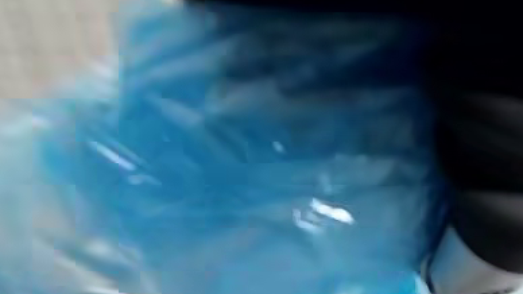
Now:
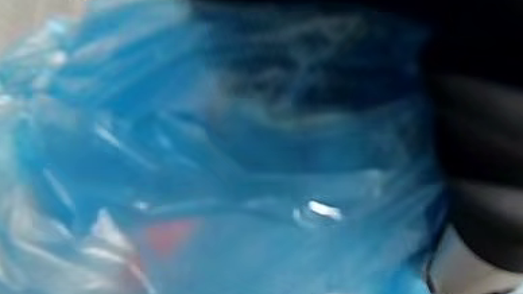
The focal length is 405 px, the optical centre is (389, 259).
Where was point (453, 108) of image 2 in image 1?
on the gripper
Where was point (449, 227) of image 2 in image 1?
on the gripper
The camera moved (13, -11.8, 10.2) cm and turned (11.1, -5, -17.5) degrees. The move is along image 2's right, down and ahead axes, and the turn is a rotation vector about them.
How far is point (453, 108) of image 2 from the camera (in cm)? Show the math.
Same point in image 1: it moves with the camera, so can't triangulate
Depth ≈ 5.1 cm
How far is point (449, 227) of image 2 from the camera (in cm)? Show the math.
Same point in image 1: it moves with the camera, so can't triangulate
Depth ≈ 7.3 cm
